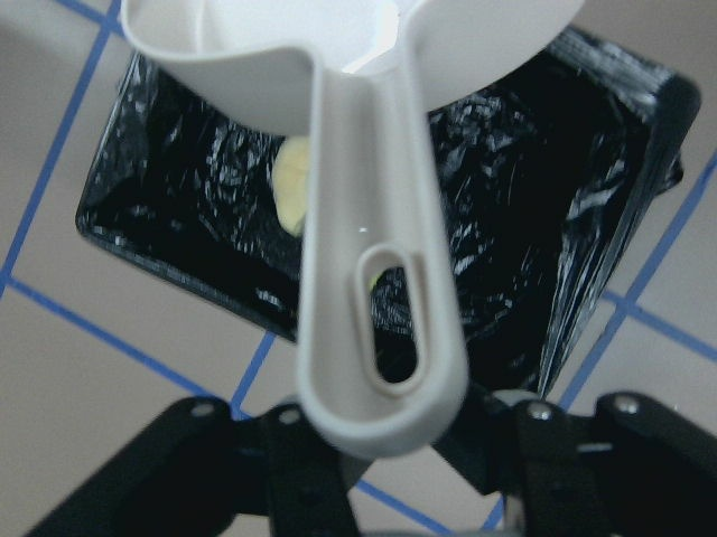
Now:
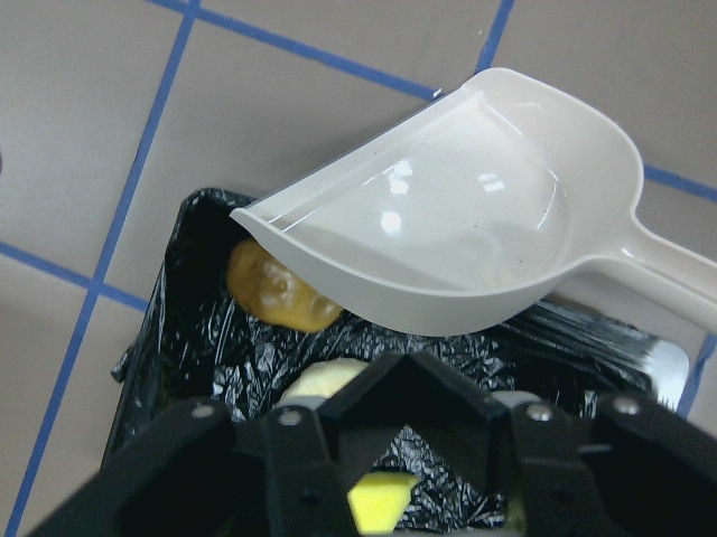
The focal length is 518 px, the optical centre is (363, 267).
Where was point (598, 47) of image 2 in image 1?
out of view
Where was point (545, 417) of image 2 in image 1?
on the gripper
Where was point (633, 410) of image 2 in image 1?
on the gripper
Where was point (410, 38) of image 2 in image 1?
out of view
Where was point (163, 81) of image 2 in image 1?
out of view
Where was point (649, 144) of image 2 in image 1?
out of view
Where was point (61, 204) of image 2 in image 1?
out of view
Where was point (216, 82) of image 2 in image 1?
out of view
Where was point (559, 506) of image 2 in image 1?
on the gripper
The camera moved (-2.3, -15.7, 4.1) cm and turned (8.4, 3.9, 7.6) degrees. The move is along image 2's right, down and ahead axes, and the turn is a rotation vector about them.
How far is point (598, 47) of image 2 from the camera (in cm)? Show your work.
Match in image 1: out of view, so can't triangulate
Estimated depth: about 42.9 cm
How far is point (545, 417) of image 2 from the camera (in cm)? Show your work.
Match in image 1: it moves with the camera, so can't triangulate
Estimated depth: about 10.8 cm
